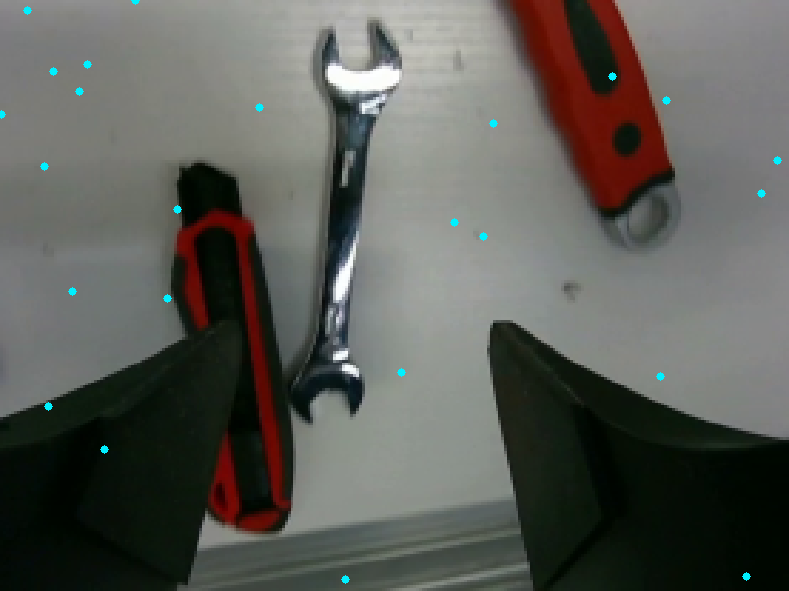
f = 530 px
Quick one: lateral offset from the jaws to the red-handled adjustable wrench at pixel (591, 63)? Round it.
About 3 inches right.

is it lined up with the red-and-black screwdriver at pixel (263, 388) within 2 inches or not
no

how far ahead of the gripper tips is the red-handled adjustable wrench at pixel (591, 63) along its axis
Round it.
Close to 4 inches.

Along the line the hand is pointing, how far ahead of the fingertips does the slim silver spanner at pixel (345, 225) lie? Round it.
Roughly 2 inches.

